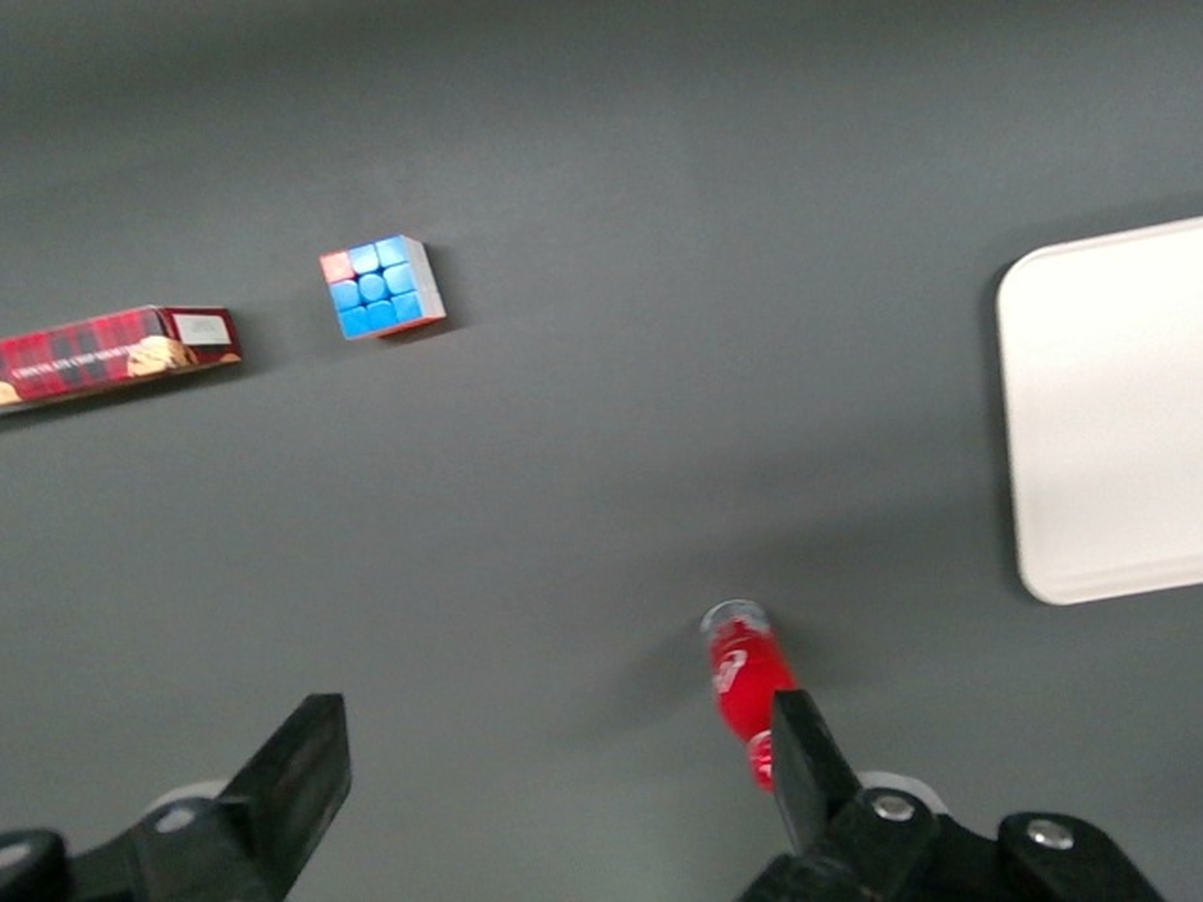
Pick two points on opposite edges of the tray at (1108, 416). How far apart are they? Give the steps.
Actual size ≈ 26.7 cm
Opposite edges: (1099, 237), (1099, 598)
Size in the image = 598 - 237 = 361 px
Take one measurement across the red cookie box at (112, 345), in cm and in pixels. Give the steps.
Actual size ≈ 4.4 cm
Opposite edges: (106, 315), (122, 385)
Size in the image = sqrt((122 - 106)^2 + (385 - 315)^2) = 72 px
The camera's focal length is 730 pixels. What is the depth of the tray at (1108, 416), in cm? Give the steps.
Distance from the camera = focal length * actual size / size in the image = 730 * 26.7 / 361 = 54.0 cm
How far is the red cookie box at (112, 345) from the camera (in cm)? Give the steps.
Distance from the camera = focal length * actual size / size in the image = 730 * 4.4 / 72 = 44.6 cm
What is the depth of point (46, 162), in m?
0.518
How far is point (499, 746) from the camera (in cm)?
59.5
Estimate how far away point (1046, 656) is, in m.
0.569
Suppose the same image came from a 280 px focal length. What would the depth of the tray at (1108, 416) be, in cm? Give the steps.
Distance from the camera = focal length * actual size / size in the image = 280 * 26.7 / 361 = 20.7 cm
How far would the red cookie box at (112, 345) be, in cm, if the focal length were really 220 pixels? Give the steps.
Distance from the camera = focal length * actual size / size in the image = 220 * 4.4 / 72 = 13.4 cm
